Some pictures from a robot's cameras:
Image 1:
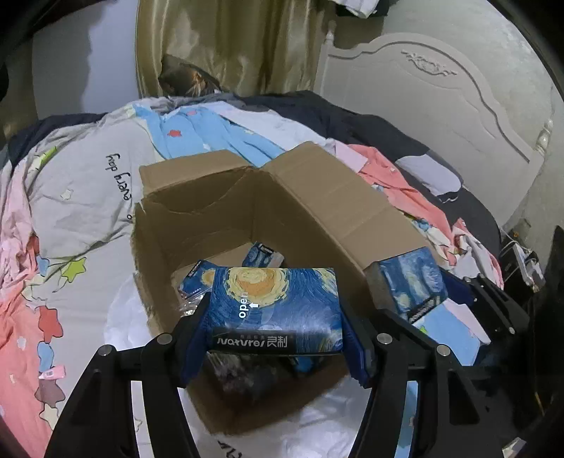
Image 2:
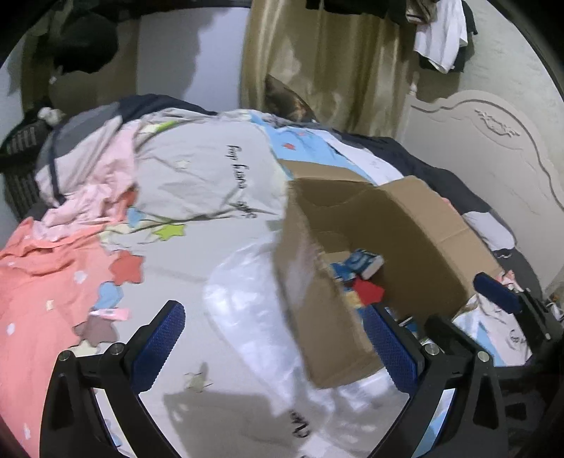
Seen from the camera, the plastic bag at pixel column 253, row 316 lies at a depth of 10.6 in.
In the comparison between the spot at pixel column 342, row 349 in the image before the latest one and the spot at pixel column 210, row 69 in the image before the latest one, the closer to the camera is the spot at pixel column 342, row 349 in the image before the latest one.
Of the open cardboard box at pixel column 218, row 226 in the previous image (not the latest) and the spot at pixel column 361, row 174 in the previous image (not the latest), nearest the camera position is the open cardboard box at pixel column 218, row 226 in the previous image (not the latest).
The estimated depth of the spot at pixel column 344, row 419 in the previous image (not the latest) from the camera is 7.8 in.
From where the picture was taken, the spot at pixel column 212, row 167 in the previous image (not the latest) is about 10.1 in away.
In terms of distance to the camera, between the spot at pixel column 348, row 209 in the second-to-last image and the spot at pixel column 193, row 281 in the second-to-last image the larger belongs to the spot at pixel column 193, row 281 in the second-to-last image.
